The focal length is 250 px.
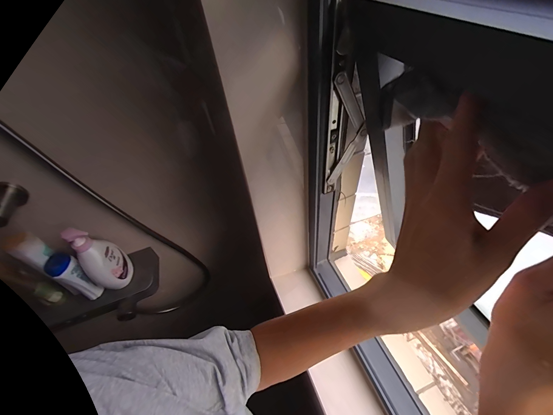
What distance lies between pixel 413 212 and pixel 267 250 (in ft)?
1.331

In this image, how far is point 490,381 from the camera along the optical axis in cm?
19.5

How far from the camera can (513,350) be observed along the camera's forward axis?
18.1 cm

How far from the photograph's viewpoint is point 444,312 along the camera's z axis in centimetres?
18.4

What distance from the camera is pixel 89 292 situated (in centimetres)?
63.0

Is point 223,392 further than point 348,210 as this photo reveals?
No

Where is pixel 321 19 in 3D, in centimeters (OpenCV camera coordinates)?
(4.0, -16.9, 22.4)

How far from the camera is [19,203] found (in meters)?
0.537

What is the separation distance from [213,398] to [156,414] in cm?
6.5

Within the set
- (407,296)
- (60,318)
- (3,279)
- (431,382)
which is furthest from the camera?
(60,318)

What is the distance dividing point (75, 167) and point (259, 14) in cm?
43.6

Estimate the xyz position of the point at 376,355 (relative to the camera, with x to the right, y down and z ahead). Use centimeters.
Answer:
(19.3, 28.5, 48.1)

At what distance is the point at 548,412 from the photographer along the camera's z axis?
0.549 feet

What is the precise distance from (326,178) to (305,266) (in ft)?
0.911

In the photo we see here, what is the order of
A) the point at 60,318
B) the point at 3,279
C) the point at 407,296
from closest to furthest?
the point at 407,296
the point at 3,279
the point at 60,318

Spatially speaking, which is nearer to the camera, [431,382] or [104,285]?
[431,382]

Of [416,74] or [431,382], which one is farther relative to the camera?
[431,382]

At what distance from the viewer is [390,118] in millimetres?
222

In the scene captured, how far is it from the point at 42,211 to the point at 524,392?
2.635ft

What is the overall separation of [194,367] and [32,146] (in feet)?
1.521

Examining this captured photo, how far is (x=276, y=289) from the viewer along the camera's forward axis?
596 millimetres

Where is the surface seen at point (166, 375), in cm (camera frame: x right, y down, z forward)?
(-11.6, 17.7, 26.3)

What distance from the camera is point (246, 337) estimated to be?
33.5 centimetres
